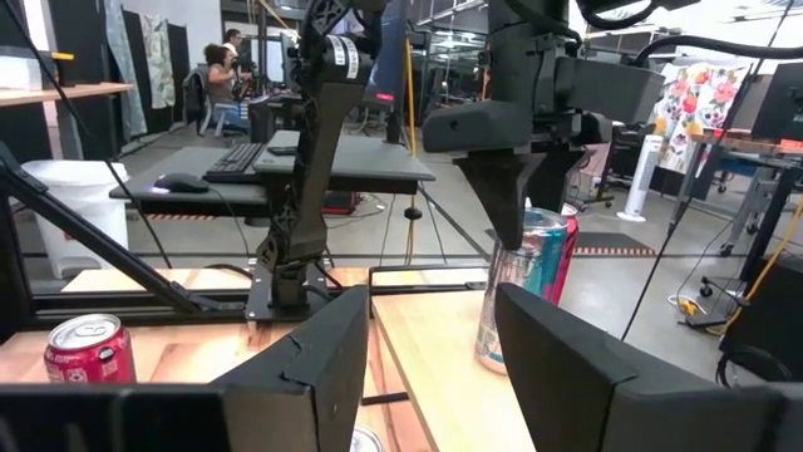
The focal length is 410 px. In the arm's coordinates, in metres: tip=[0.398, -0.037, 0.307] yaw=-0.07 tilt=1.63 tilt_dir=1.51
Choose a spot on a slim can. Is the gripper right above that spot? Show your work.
Slim can: at (541, 261)
Where the gripper would land: below the image
Gap right in the image ≈ 0.105 m
Gap up in the image ≈ 0.194 m
Image right, in the arm's axes = (cos(yaw), sin(yaw)) = (cos(-0.07), sin(-0.07)) = (0.998, -0.070)
Image up, in the arm's axes = (-sin(yaw), cos(yaw)) = (0.070, 0.998)
Move = gap right · image right + gap up · image up = 0.105 · (0.998, -0.070) + 0.194 · (0.070, 0.998) = (0.118, 0.186) m
New position = tip + move = (0.398, -0.037) + (0.118, 0.186) = (0.516, 0.149) m
Distance to move = √(0.118² + 0.186²) = 0.220 m
Lined up (within 0.02 m)? 0.220 ≥ 0.02, so no
